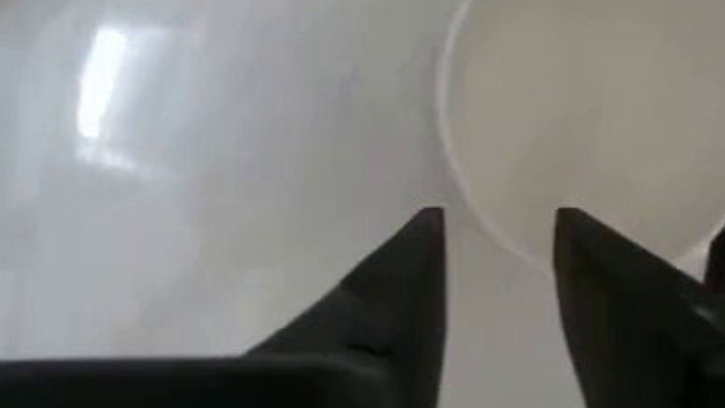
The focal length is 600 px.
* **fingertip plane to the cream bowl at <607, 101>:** 22 cm.
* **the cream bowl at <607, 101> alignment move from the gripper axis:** 8 cm to the right, then 4 cm down.
